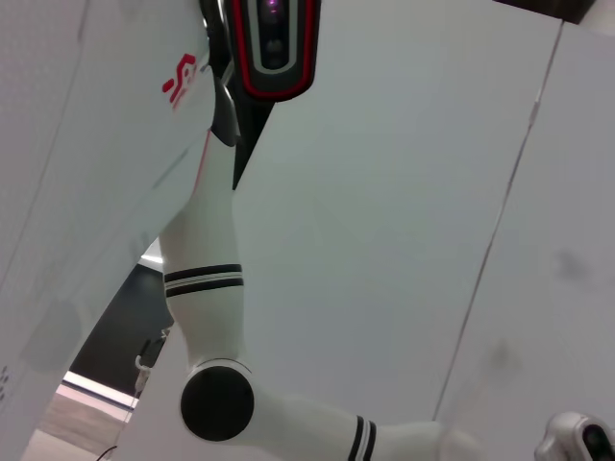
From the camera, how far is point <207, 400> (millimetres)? 477 mm
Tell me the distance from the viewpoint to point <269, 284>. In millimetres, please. 872 mm
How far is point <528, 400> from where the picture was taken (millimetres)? 834 mm
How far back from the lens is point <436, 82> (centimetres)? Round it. 95 cm
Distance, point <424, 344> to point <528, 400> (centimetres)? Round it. 16 cm
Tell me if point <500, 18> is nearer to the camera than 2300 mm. yes
